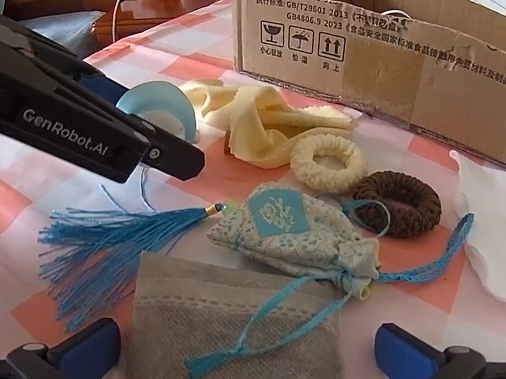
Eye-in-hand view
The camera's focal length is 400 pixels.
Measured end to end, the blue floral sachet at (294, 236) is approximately 7.4 cm.
